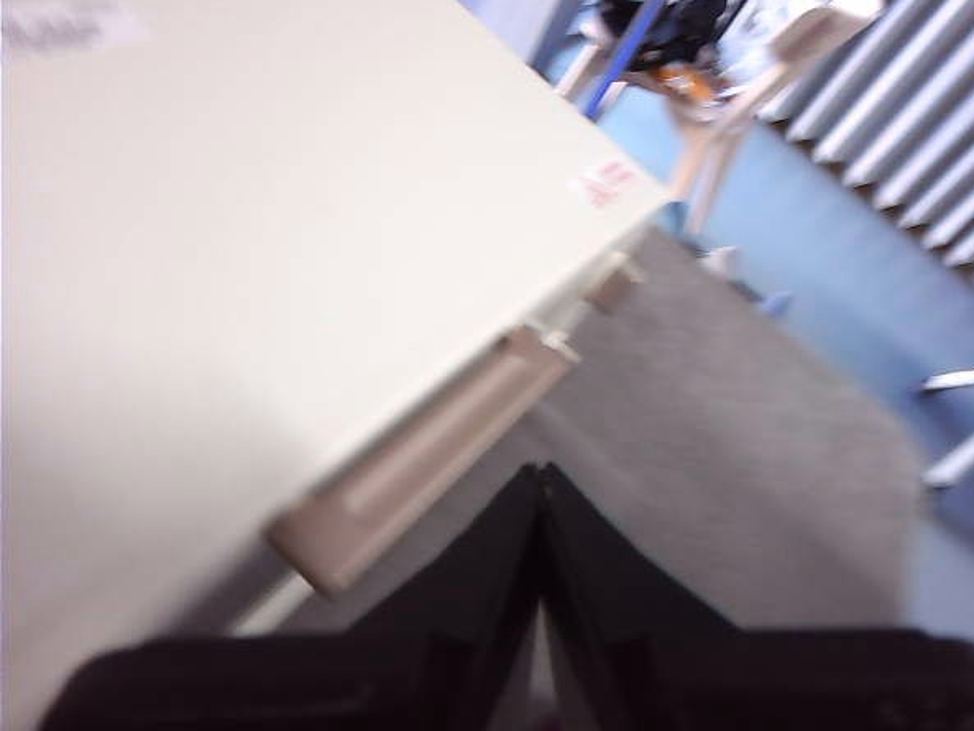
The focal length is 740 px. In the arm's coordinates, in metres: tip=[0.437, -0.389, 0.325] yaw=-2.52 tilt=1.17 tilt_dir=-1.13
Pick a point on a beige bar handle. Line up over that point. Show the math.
Beige bar handle: pixel (345, 524)
Spot straight below the gripper: (387, 713)
Gap right in the picture ≈ -0.019 m
Gap up in the picture ≈ 0.054 m
Picture right, in the arm's axes = (cos(yaw), sin(yaw)) = (cos(-2.52), sin(-2.52)) = (-0.813, -0.582)
Picture up, in the arm's axes = (-sin(yaw), cos(yaw)) = (0.582, -0.813)
Move = gap right * picture right + gap up * picture up = -0.019 * (-0.813, -0.582) + 0.054 * (0.582, -0.813) = (0.047, -0.033) m
Target = tip + move = (0.437, -0.389) + (0.047, -0.033) = (0.484, -0.422) m
Distance to move = sqrt(0.047^2 + (-0.033)^2) = 0.057 m
Lined up before the move (within 0.02 m)? 0.057 >= 0.02, so no
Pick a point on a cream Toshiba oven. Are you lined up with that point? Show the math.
Cream Toshiba oven: pixel (312, 225)
Spot straight below the gripper: (387, 713)
Gap right in the picture ≈ -0.054 m
Gap up in the picture ≈ 0.159 m
Picture right, in the arm's axes = (cos(yaw), sin(yaw)) = (cos(-2.52), sin(-2.52)) = (-0.813, -0.582)
Picture up, in the arm's axes = (-sin(yaw), cos(yaw)) = (0.582, -0.813)
Move = gap right * picture right + gap up * picture up = -0.054 * (-0.813, -0.582) + 0.159 * (0.582, -0.813) = (0.136, -0.098) m
Target = tip + move = (0.437, -0.389) + (0.136, -0.098) = (0.573, -0.487) m
Distance to move = sqrt(0.136^2 + (-0.098)^2) = 0.168 m
Lined up (within 0.02 m)? 0.168 >= 0.02, so no
